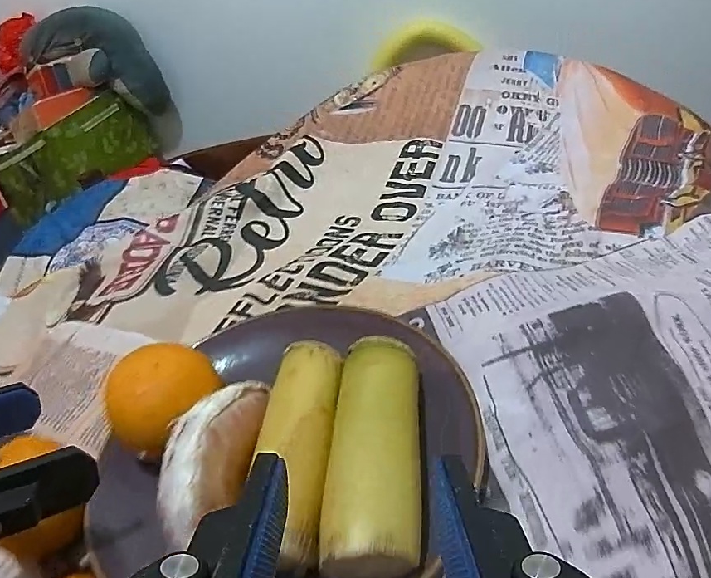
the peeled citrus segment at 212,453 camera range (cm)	19.1
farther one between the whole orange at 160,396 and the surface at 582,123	surface at 582,123
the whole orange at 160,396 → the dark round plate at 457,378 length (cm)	13.8
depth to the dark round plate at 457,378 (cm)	22.7
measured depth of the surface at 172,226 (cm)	47.1
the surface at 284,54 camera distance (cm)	146.6
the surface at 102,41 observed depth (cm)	139.2
